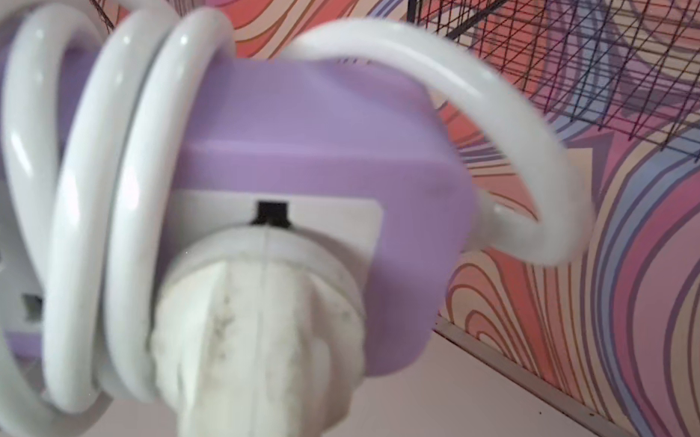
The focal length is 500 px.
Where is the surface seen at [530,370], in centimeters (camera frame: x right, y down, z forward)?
(20.1, 16.6, 66.3)

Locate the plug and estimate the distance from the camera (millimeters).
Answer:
(253, 365), 61 millimeters

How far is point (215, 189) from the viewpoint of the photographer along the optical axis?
0.074 metres

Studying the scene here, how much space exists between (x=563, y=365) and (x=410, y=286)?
0.604 metres

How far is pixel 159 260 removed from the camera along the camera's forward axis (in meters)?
0.076

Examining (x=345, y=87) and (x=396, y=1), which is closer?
(x=345, y=87)

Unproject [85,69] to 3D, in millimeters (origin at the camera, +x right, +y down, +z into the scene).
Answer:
(-43, -23, 74)

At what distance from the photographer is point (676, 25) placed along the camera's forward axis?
42.1 cm

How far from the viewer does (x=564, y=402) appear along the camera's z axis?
23.74 inches

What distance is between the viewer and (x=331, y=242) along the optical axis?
3.17 inches

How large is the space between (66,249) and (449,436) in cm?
54.8

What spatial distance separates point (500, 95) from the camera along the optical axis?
87 millimetres

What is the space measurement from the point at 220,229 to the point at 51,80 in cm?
3.3

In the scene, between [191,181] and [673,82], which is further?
[673,82]

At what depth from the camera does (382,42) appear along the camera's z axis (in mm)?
90

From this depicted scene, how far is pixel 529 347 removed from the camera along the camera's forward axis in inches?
25.46

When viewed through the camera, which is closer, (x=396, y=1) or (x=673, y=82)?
(x=673, y=82)

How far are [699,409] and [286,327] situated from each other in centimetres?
61.9
